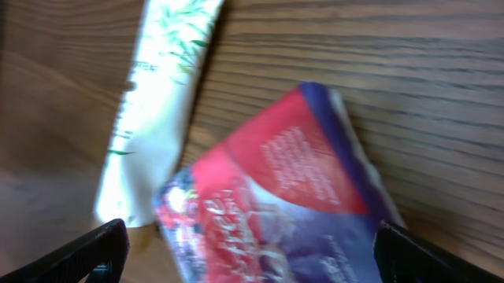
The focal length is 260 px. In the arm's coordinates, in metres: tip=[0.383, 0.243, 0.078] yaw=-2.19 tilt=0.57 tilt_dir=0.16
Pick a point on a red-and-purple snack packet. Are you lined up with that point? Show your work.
Red-and-purple snack packet: at (272, 211)
Spot straight below the gripper: (269, 216)
Offset right in the image ≈ 0.001 m
Offset up in the image ≈ 0.002 m
Image right, in the arm's axes = (cos(yaw), sin(yaw)) = (cos(-2.19), sin(-2.19)) = (-0.580, -0.814)
Image up, in the arm's axes = (-sin(yaw), cos(yaw)) = (0.814, -0.580)
Move = offset right · image right + offset up · image up = 0.001 · (-0.580, -0.814) + 0.002 · (0.814, -0.580) = (0.001, -0.002) m
Target = tip + move = (0.383, 0.243) + (0.001, -0.002) = (0.384, 0.241) m
Length of the move = √(0.001² + (-0.002)²) = 0.002 m
Lined up (within 0.02 m)? 0.002 < 0.02, so yes
